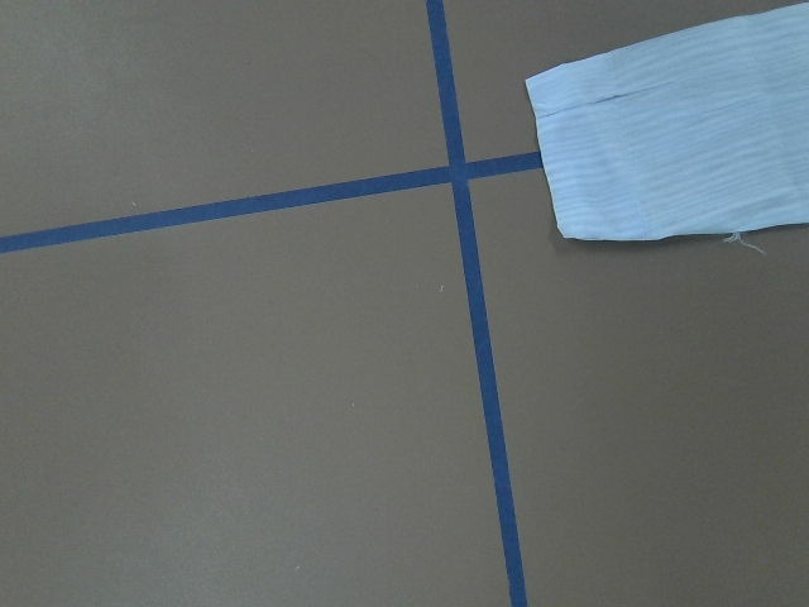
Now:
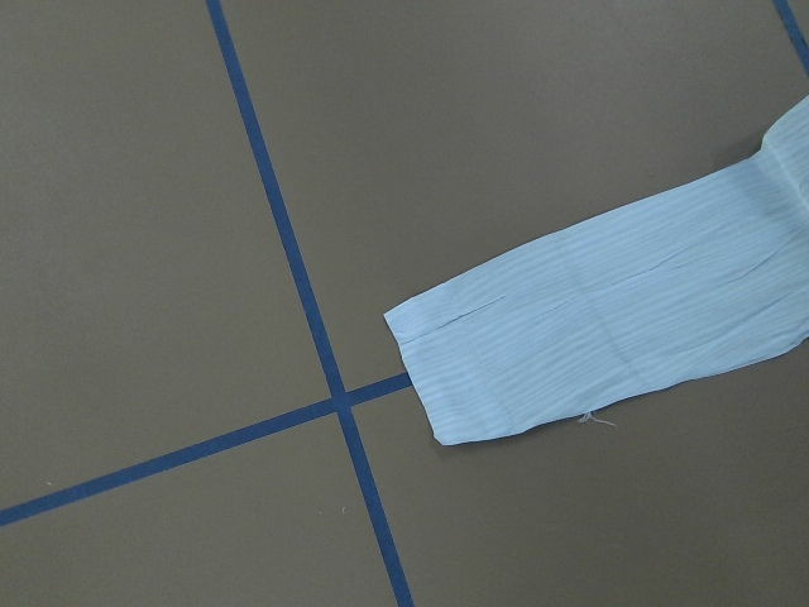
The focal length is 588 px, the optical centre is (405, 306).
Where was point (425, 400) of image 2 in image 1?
[555, 185]
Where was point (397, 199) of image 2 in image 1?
out of view
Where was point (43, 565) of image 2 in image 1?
[123, 287]
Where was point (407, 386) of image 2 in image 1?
[536, 167]
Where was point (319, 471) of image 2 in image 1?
[422, 242]
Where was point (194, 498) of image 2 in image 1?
[285, 247]
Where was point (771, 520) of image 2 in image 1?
out of view
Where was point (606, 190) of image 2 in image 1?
out of view
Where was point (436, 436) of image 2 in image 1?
[560, 227]
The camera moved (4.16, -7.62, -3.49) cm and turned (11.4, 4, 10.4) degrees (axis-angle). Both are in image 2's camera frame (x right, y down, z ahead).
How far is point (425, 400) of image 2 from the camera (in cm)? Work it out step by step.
Match in image 1: (555, 185)
Lens distortion: small
With the camera's turn undone = (555, 185) rotated by (-11.4, -4, -10.4) degrees = (496, 284)
Shift in y = 284 - 400 = -116 px
Pixels from centre = 284 - 306 = -22 px
Depth = (focal length × move down - pixels from centre × move ahead) / shift = (588 × (-7.62) - (-22) × (-3.49)) / (-116) = (-4480.56 - 76.78) / (-116) = -4557.34 / (-116) = 39.3 cm
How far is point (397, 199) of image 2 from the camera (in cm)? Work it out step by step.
Match in image 1: out of view, so can't triangulate
Estimated depth ≈ 41.4 cm
